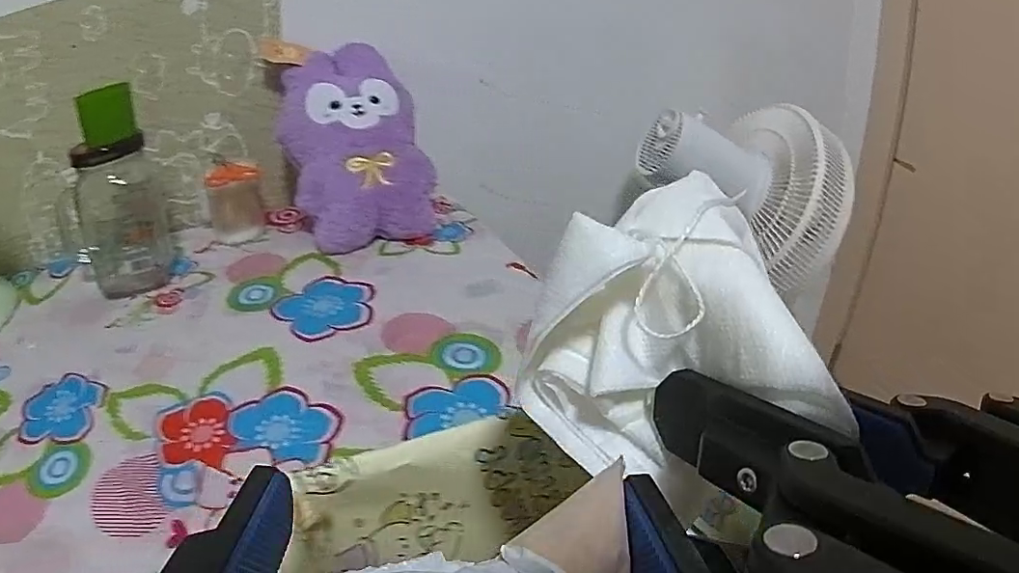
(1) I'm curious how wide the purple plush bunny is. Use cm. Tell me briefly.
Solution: I'd put it at 11.6 cm.
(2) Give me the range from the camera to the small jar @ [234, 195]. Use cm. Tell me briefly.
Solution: About 53.6 cm.
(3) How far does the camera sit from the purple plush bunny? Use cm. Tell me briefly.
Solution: Maybe 52.4 cm.
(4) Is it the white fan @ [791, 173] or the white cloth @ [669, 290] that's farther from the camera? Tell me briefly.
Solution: The white fan is further away.
